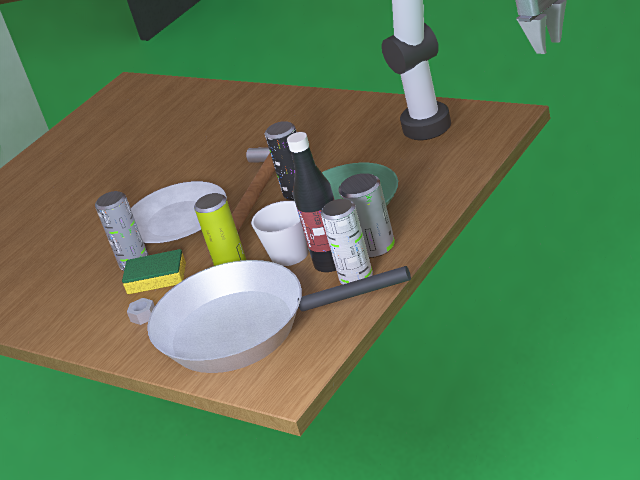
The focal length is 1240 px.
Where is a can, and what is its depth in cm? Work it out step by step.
Pixel: (219, 229)
Endpoints: (207, 194), (229, 261)
Size in pixels = sqrt((229 - 207)^2 + (261 - 194)^2) = 71 px
Physical size: about 11.4 cm
Depth = focal length * physical size / size in pixels = 1240 * 11.4 / 71 = 199.1 cm
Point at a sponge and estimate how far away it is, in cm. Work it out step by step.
Pixel: (154, 271)
Endpoints: (122, 278), (185, 265)
Size in pixels = sqrt((185 - 122)^2 + (278 - 265)^2) = 64 px
Physical size: about 10.4 cm
Depth = focal length * physical size / size in pixels = 1240 * 10.4 / 64 = 201.5 cm
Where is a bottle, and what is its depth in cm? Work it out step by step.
Pixel: (311, 201)
Endpoints: (296, 207), (333, 196)
Size in pixels = sqrt((333 - 296)^2 + (207 - 196)^2) = 39 px
Physical size: about 6.0 cm
Depth = focal length * physical size / size in pixels = 1240 * 6.0 / 39 = 190.8 cm
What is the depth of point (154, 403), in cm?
291.2
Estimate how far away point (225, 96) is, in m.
2.566
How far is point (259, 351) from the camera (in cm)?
178.9
